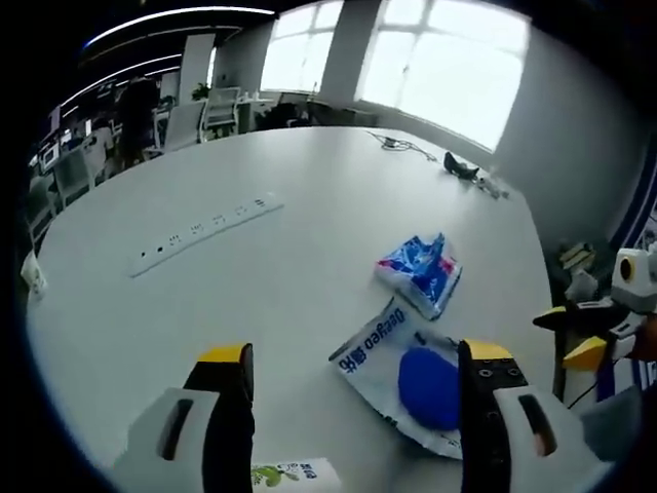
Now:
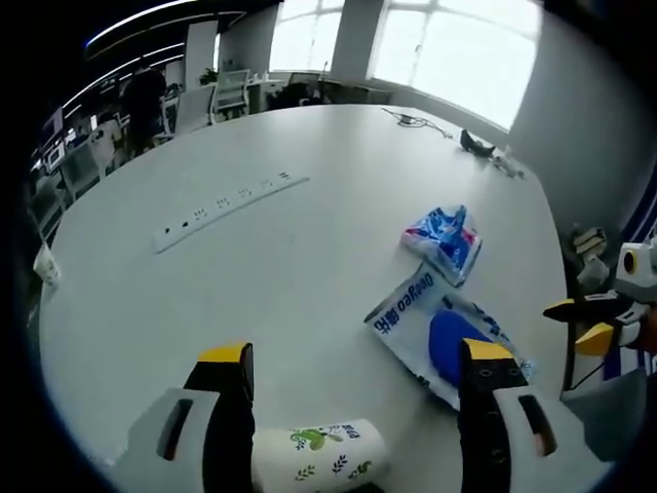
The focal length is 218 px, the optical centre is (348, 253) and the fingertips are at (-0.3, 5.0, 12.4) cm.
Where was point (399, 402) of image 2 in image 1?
[362, 444]
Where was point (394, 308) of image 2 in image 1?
[361, 347]
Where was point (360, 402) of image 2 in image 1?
[321, 442]
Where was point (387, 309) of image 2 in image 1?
[353, 348]
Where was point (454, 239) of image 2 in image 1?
[430, 270]
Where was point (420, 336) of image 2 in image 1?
[389, 373]
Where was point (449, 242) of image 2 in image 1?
[424, 274]
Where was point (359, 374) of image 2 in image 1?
[322, 413]
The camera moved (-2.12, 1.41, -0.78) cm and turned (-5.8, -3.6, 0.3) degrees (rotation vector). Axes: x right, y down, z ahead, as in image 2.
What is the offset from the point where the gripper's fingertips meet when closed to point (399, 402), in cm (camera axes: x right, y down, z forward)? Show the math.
In image 1: (362, 444)
Lens distortion: too large to triangulate
Depth by eye ≈ 16.2 cm
Right of the camera ≈ 4.8 cm
Down from the camera ≈ 13.7 cm
Offset = (right, down, depth) - fingertips = (4.8, 13.7, 16.2) - (-0.3, 5.0, 12.4) = (5.1, 8.7, 3.8) cm
Would closing now pinch that exact spot? no
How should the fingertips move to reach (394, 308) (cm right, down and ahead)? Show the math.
In image 1: (361, 347)
Lens distortion: too large to triangulate
Depth by eye ≈ 21.1 cm
Right of the camera ≈ 4.7 cm
Down from the camera ≈ 5.6 cm
Offset = (right, down, depth) - fingertips = (4.7, 5.6, 21.1) - (-0.3, 5.0, 12.4) = (5.0, 0.6, 8.7) cm
Would closing now pinch that exact spot? no
